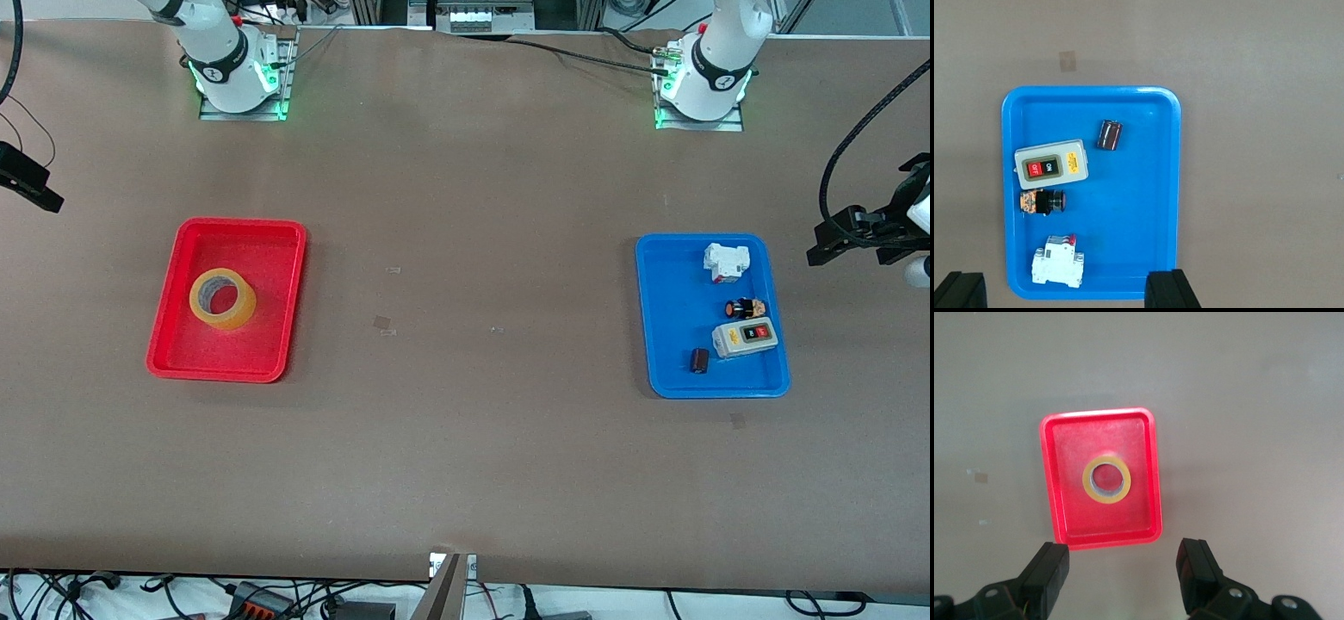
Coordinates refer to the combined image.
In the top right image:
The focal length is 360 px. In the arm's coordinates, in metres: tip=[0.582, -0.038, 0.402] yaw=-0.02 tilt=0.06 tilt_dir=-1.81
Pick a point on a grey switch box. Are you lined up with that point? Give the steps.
Grey switch box: pixel (1052, 164)
Where the gripper would land: (1085, 159)
Error right in the image ≈ -0.048 m
Error up in the image ≈ -0.006 m
Image right, in the arm's axes = (cos(yaw), sin(yaw)) = (cos(-0.02), sin(-0.02)) = (1.000, -0.020)
Image up, in the arm's axes = (-sin(yaw), cos(yaw)) = (0.020, 1.000)
Move = error right * image right + error up * image up = -0.048 * (1.000, -0.020) + (-0.006) * (0.020, 1.000) = (-0.048, -0.005) m
Target = tip + move = (0.582, -0.038) + (-0.048, -0.005) = (0.534, -0.043) m
Length of the move = sqrt((-0.048)^2 + (-0.005)^2) = 0.048 m
Lined up (within 0.02 m)? 0.048 >= 0.02, so no
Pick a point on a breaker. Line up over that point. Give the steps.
Breaker: pixel (1059, 262)
Where the gripper would land: (1085, 159)
Error right in the image ≈ -0.044 m
Error up in the image ≈ -0.161 m
Image right, in the arm's axes = (cos(yaw), sin(yaw)) = (cos(-0.02), sin(-0.02)) = (1.000, -0.020)
Image up, in the arm's axes = (-sin(yaw), cos(yaw)) = (0.020, 1.000)
Move = error right * image right + error up * image up = -0.044 * (1.000, -0.020) + (-0.161) * (0.020, 1.000) = (-0.047, -0.160) m
Target = tip + move = (0.582, -0.038) + (-0.047, -0.160) = (0.535, -0.198) m
Length of the move = sqrt((-0.047)^2 + (-0.160)^2) = 0.167 m
Lined up already (within 0.02 m)? 0.167 >= 0.02, so no
